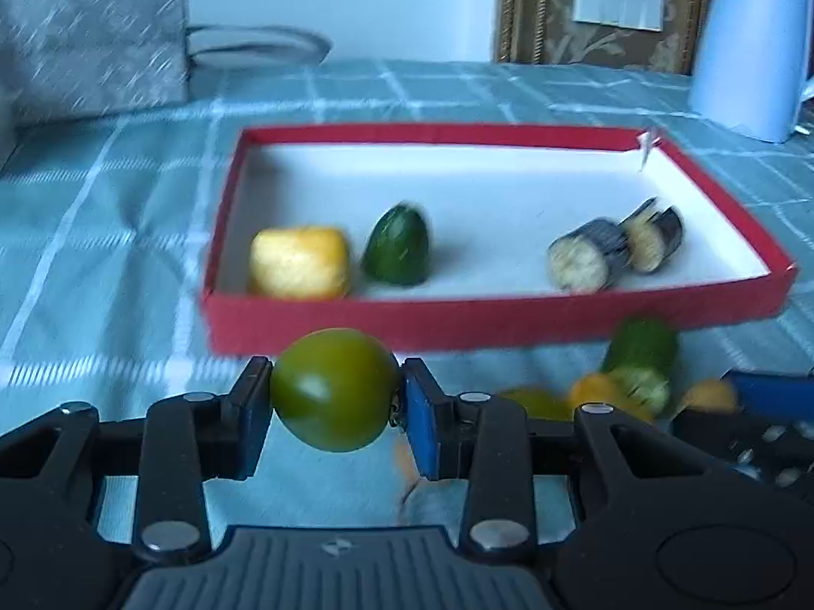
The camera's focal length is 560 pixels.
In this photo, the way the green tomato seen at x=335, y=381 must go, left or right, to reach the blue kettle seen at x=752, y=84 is right.
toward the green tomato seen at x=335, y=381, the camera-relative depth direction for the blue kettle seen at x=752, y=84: closer
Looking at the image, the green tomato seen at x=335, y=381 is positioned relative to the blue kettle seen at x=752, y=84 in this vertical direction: down.
